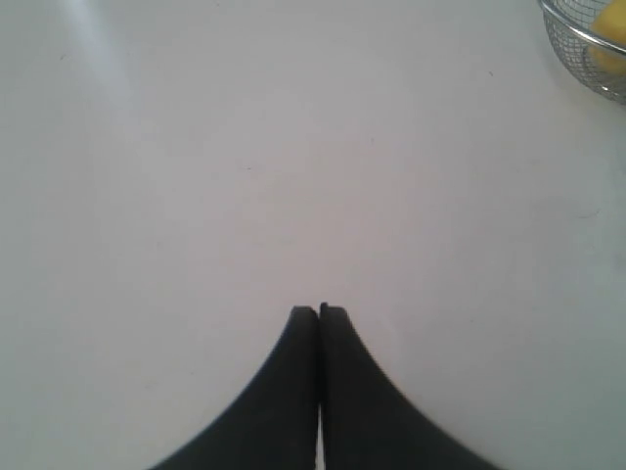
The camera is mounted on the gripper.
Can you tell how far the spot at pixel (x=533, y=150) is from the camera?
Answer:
Approx. 313 millimetres.
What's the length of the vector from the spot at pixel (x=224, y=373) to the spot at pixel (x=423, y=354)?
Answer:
Approx. 91 millimetres.
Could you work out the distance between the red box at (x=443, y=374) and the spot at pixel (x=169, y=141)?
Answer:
Not in frame.
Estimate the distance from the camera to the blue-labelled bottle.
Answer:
Can't see any blue-labelled bottle.
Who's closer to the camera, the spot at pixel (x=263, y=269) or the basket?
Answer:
The spot at pixel (x=263, y=269).
